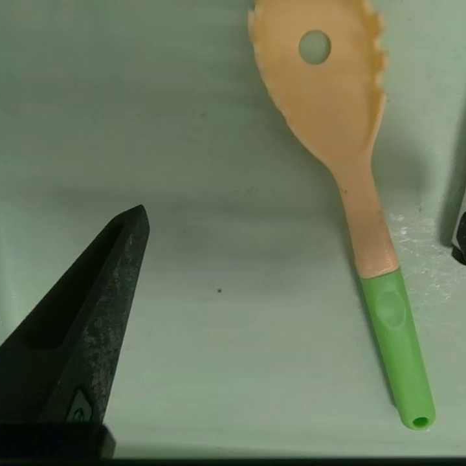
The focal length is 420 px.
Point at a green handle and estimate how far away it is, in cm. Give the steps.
Pixel: (386, 296)
Edge pixels: (382, 356), (419, 347)
Span in the image = √((419 − 382)² + (356 − 347)²) = 38 px
Real span ≈ 1.4 cm
Depth = focal length × real span ÷ span in the image = 420 × 1.4 ÷ 38 = 15.5 cm
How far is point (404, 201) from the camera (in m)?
0.146
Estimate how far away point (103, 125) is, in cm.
13.8
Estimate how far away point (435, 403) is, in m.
0.175
